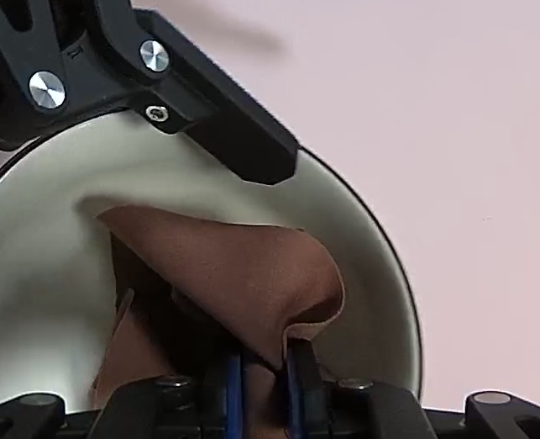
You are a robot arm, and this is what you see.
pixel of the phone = No phone in view
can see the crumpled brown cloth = Yes
